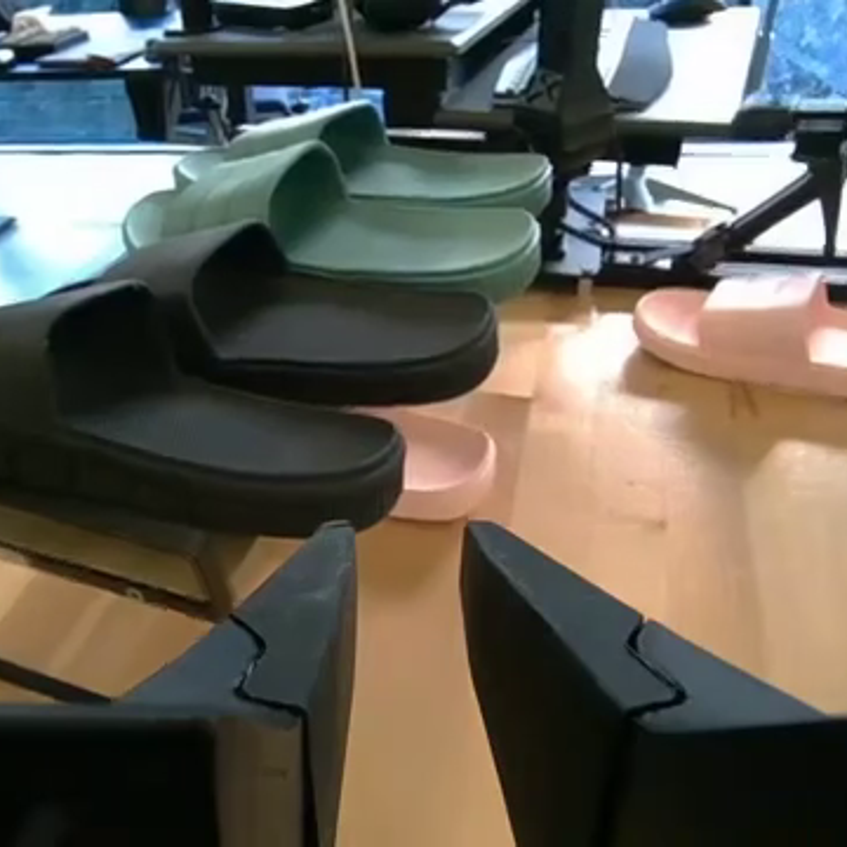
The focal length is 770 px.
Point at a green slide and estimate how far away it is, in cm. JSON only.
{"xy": [351, 238], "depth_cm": 44.5}
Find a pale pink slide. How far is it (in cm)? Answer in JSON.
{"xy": [758, 330], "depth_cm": 57.8}
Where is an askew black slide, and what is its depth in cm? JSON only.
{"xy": [31, 391], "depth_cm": 27.0}
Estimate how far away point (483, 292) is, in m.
0.391
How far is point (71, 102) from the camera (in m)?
3.543
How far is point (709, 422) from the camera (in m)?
0.568
